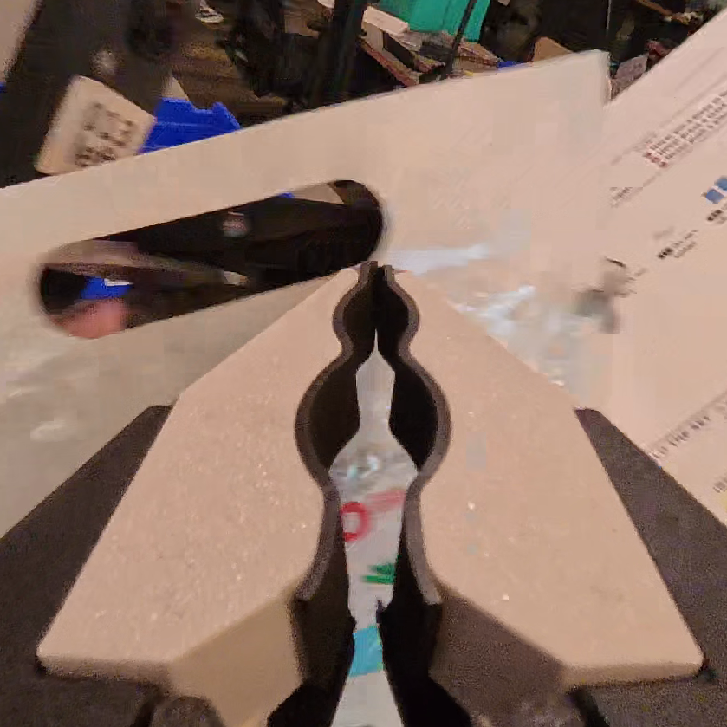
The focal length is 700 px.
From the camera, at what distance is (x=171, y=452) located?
3.44 inches

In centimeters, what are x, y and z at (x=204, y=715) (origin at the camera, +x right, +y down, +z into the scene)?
(-1.3, 2.9, 6.0)

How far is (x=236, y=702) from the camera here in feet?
0.23

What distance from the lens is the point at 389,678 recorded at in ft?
0.85

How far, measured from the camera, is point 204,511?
0.261 feet

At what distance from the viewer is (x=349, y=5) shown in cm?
93.1

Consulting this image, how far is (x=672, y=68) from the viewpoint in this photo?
0.44m

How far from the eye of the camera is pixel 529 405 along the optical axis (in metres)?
0.10

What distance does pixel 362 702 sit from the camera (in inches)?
10.48

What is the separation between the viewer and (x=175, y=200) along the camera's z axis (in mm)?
139
